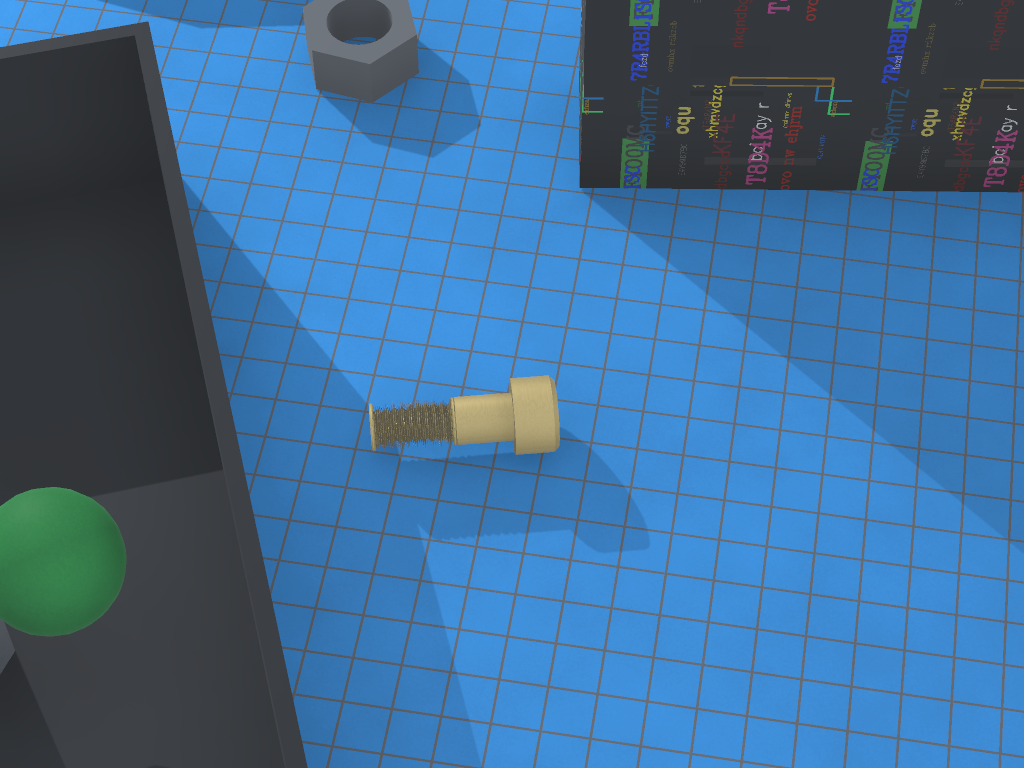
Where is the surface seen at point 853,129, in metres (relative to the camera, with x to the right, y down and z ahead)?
(0.117, -0.087, 0.754)

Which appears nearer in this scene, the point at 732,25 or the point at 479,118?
the point at 732,25

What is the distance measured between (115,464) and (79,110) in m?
0.124

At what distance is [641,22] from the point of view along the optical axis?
714mm

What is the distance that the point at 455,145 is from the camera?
79.3cm

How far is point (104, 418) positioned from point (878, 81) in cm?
28.0

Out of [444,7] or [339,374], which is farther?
[444,7]

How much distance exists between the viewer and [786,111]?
74.7 centimetres

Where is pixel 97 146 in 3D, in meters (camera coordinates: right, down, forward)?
(-0.143, -0.082, 0.759)

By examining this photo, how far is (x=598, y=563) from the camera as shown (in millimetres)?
691

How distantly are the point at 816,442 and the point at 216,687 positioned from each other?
0.209 m

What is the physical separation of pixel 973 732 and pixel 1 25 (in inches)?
17.43

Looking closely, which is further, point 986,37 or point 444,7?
point 444,7

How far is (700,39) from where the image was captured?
0.720 meters

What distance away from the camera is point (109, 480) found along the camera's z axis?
27.79 inches

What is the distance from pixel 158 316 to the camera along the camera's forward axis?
2.442 ft

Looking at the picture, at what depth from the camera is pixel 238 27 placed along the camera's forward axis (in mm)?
828

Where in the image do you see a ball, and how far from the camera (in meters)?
[57,561], 0.612 meters
